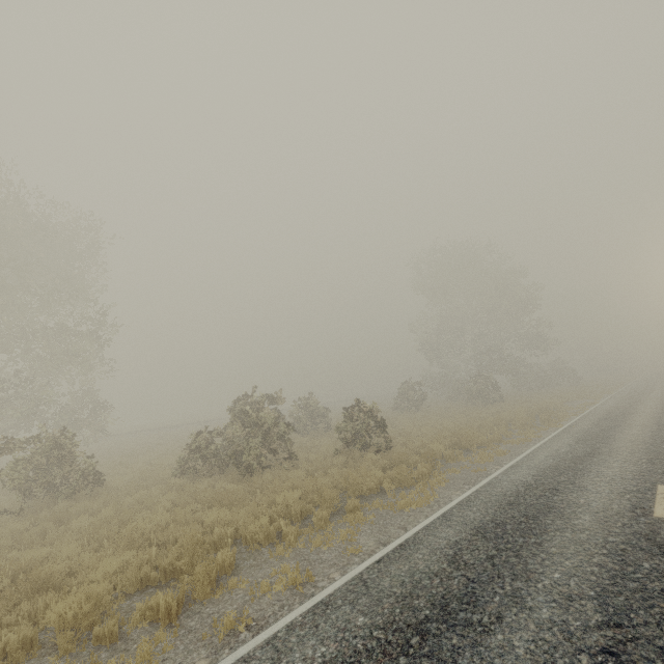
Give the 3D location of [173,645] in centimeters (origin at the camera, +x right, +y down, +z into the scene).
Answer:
(-216, 429, 454)

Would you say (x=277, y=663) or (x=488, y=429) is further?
(x=488, y=429)

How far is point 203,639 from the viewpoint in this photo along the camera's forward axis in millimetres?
4559

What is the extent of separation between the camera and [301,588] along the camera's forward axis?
5.32m

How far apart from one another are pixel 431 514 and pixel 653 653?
473 centimetres

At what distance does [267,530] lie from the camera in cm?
738

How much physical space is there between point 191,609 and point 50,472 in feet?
33.4

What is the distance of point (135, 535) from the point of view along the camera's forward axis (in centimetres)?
771

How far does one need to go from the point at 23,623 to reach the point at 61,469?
885cm

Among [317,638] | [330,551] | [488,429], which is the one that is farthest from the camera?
[488,429]

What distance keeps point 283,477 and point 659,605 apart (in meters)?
9.61

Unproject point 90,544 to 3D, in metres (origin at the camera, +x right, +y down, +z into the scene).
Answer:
(-5.87, 5.17, 8.09)

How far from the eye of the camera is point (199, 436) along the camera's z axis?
14211 mm

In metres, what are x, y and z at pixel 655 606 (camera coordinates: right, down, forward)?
(3.78, 3.21, 3.88)

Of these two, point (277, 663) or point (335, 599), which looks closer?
point (277, 663)

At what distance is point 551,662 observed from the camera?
3320 mm

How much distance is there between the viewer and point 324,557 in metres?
6.44

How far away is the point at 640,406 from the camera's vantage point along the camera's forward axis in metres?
18.6

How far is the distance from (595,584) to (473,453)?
8700 mm

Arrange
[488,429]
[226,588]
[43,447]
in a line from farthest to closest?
[488,429], [43,447], [226,588]

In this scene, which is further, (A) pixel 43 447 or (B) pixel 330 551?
(A) pixel 43 447
